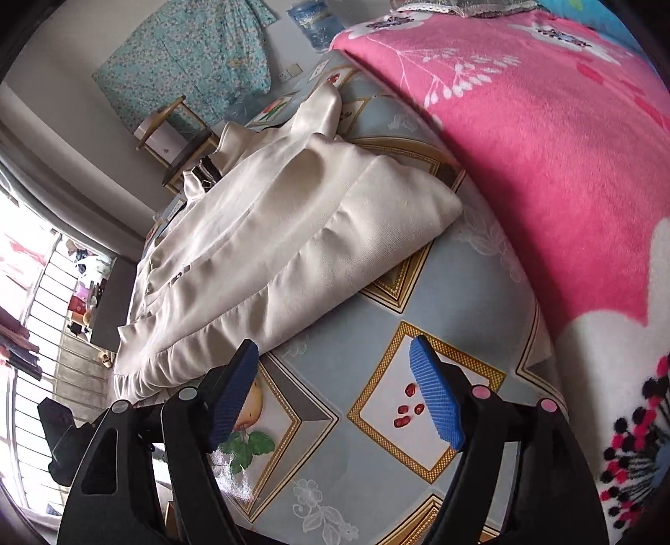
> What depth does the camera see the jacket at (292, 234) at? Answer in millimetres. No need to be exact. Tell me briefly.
About 193mm from the camera.
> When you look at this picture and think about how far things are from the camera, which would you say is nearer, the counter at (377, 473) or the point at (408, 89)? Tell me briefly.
Looks like the counter at (377, 473).
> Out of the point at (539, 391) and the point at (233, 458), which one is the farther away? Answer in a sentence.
The point at (233, 458) is the more distant one.
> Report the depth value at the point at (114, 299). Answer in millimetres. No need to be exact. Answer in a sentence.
That's 1123mm.
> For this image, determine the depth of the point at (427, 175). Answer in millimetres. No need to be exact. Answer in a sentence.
It's 146mm away.
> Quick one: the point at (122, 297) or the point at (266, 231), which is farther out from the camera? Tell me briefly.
the point at (122, 297)
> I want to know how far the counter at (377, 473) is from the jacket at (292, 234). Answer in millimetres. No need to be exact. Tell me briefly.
171mm or so.
